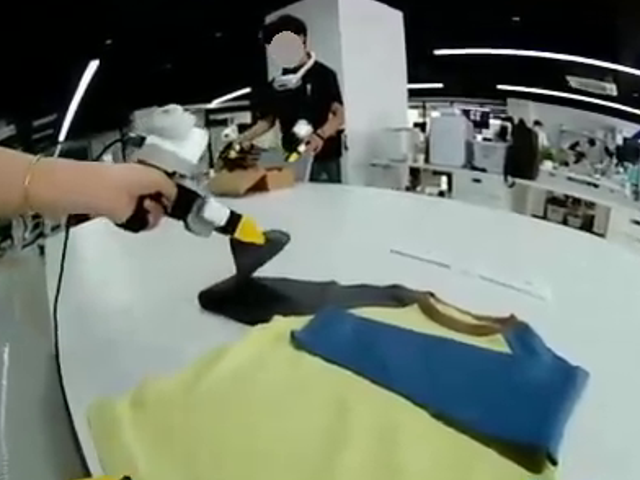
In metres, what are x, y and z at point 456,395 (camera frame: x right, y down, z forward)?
(0.117, 0.127, 0.254)

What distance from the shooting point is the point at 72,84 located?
365.7 centimetres

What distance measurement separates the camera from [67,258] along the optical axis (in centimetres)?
85.7

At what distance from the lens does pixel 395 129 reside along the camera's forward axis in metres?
2.745

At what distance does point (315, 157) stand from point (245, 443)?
5.279ft

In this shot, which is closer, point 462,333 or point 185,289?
point 462,333

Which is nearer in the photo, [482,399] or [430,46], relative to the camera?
[482,399]

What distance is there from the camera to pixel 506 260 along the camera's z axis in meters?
0.578

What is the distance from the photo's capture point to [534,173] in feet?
6.743

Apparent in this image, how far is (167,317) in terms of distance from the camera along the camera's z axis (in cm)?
44.0

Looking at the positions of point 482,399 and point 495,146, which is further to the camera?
point 495,146

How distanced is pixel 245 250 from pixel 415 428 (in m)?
0.278

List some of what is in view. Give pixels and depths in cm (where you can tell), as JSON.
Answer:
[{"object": "blue chest band", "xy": [454, 368]}, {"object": "person", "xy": [293, 80], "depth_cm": 160.2}, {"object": "tan collar", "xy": [459, 317], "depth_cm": 38.3}, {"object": "T-shirt", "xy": [324, 472], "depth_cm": 19.6}]

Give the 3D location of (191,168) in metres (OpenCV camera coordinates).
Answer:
(-0.130, -0.079, 0.339)

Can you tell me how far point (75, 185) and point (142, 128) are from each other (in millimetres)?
95

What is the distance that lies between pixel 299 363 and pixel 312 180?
1464 millimetres

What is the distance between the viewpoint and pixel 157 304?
48.1 cm

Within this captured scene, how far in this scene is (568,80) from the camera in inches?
165.25
